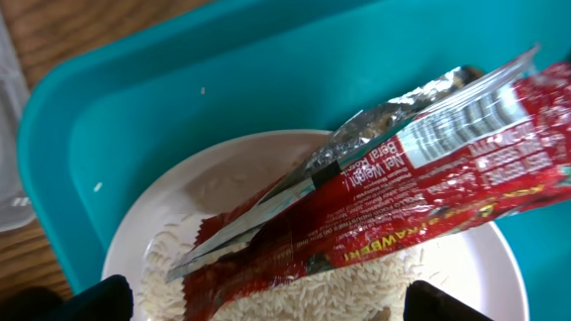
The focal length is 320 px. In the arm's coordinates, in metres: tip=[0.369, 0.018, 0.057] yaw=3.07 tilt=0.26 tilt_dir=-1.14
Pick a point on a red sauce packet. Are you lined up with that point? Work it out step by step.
Red sauce packet: pixel (482, 162)
Where the gripper would land: (268, 281)
Gap right in the image ~ 0.060 m
Gap up in the image ~ 0.038 m
Image right, in the arm's axes = (cos(yaw), sin(yaw)) = (cos(3.07), sin(3.07)) = (-0.997, 0.072)
Image up, in the arm's axes = (-sin(yaw), cos(yaw)) = (-0.072, -0.997)
Move = gap right * image right + gap up * image up = 0.060 * (-0.997, 0.072) + 0.038 * (-0.072, -0.997) = (-0.063, -0.034) m
Target = tip + move = (0.369, 0.018) + (-0.063, -0.034) = (0.306, -0.016) m
Distance to move = sqrt((-0.063)**2 + (-0.034)**2) = 0.072 m
Lined up (within 0.02 m)? 0.072 >= 0.02, so no
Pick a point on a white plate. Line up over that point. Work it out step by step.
White plate: pixel (255, 157)
Where the gripper would land: (268, 281)
Gap right in the image ~ -0.010 m
Gap up in the image ~ 0.032 m
Image right, in the arm's axes = (cos(yaw), sin(yaw)) = (cos(3.07), sin(3.07)) = (-0.997, 0.072)
Image up, in the arm's axes = (-sin(yaw), cos(yaw)) = (-0.072, -0.997)
Move = gap right * image right + gap up * image up = -0.010 * (-0.997, 0.072) + 0.032 * (-0.072, -0.997) = (0.008, -0.033) m
Target = tip + move = (0.369, 0.018) + (0.008, -0.033) = (0.377, -0.015) m
Distance to move = sqrt(0.008**2 + (-0.033)**2) = 0.034 m
Already lined up (within 0.02 m)? 0.034 >= 0.02, so no
